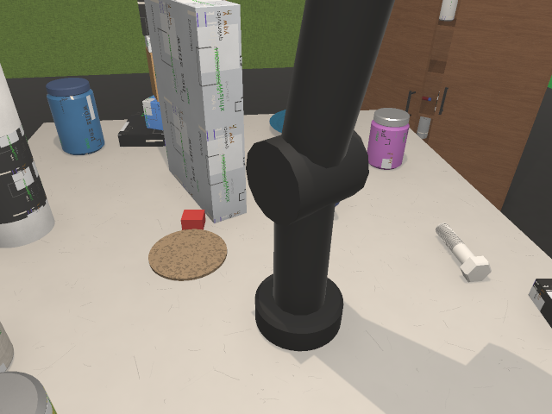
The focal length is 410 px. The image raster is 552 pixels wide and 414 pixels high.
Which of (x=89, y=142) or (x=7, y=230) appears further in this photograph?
(x=89, y=142)

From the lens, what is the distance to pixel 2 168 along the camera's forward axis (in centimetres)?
50.6

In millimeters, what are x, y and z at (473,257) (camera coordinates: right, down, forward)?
(246, 63, 507)

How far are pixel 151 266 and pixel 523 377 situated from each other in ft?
1.42

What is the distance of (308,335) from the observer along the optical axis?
0.41 metres

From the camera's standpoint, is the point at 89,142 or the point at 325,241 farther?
the point at 89,142

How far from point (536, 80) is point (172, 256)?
1604 millimetres

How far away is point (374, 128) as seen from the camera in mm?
735

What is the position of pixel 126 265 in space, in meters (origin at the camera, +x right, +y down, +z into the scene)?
(-0.196, 0.076, 0.533)

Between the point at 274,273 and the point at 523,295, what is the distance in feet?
1.04

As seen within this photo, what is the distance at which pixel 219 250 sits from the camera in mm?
554

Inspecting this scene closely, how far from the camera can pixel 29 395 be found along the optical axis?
263 mm

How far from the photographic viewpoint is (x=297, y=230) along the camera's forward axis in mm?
362

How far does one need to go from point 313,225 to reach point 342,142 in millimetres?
81

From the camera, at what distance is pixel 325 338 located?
16.56 inches

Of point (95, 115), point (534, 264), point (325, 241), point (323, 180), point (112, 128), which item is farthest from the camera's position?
point (112, 128)

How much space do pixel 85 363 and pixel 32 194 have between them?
263 millimetres

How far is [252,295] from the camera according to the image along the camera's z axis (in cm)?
49.0

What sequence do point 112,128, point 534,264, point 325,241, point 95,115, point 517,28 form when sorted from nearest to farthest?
point 325,241
point 534,264
point 95,115
point 112,128
point 517,28

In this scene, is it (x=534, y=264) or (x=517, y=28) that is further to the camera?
(x=517, y=28)

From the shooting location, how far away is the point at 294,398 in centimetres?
38.0

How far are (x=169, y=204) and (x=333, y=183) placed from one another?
0.39 m

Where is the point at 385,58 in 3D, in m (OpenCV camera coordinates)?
(0.475, -0.642, 1.758)
